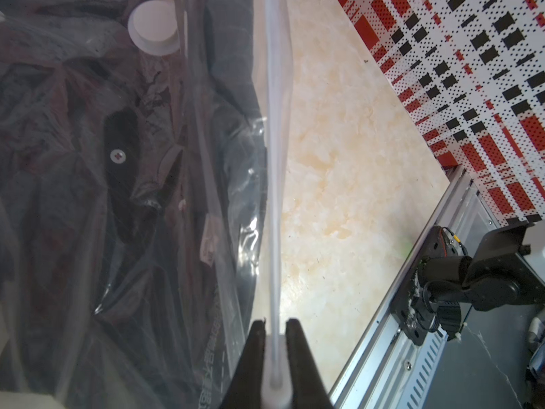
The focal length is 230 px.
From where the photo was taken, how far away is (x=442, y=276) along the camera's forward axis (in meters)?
0.336

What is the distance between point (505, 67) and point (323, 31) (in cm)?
33.6

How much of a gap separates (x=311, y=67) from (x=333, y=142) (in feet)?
0.425

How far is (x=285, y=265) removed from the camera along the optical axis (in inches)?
11.04

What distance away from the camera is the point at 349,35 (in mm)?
456

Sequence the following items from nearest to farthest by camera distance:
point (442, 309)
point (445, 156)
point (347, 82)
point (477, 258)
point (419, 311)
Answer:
1. point (477, 258)
2. point (419, 311)
3. point (442, 309)
4. point (347, 82)
5. point (445, 156)

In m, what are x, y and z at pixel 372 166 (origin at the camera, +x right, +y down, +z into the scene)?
(0.173, -0.062, 0.395)

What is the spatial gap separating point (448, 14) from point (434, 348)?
555 millimetres

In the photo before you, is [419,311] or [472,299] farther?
[419,311]

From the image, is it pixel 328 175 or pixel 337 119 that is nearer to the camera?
pixel 328 175

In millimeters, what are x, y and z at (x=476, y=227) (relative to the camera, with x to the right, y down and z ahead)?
(440, 46, 490)

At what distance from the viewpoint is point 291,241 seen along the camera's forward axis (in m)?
0.291

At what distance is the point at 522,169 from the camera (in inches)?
18.25

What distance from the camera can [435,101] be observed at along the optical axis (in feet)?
1.668

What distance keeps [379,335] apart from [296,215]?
197 mm

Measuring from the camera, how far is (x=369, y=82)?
1.476 ft

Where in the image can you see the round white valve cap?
(153, 27)

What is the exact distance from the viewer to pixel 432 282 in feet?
1.144
